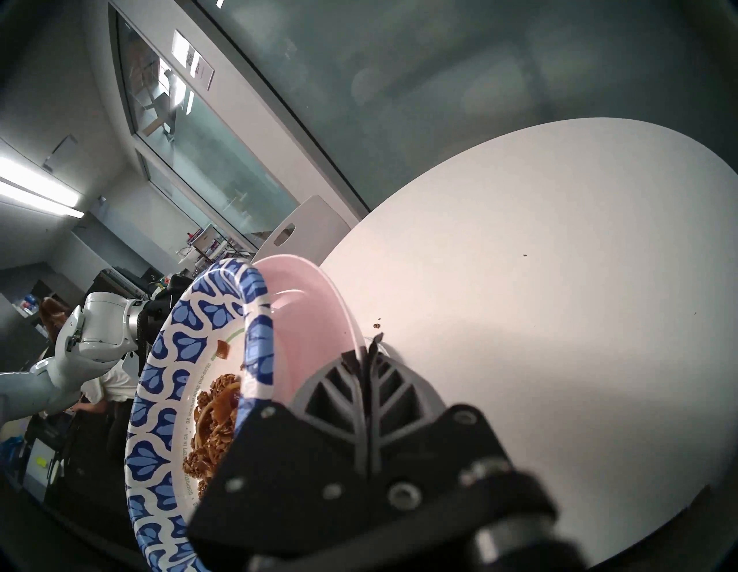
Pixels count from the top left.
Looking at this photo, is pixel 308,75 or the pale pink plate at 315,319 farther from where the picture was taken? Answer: Pixel 308,75.
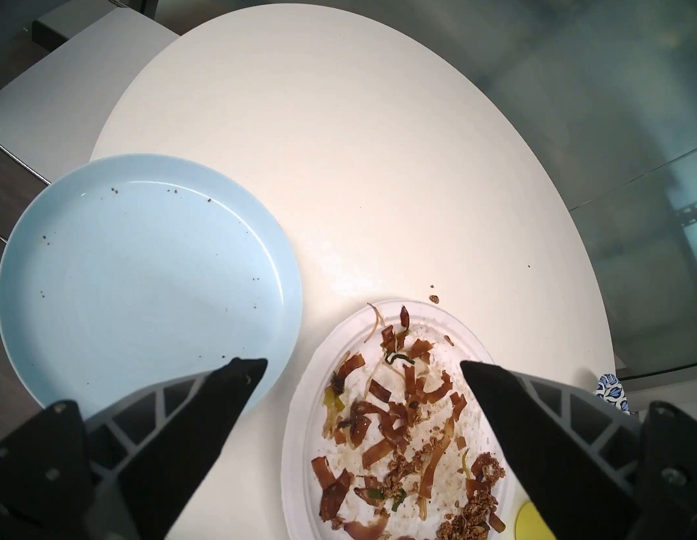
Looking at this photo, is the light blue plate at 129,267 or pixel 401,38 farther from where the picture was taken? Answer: Pixel 401,38.
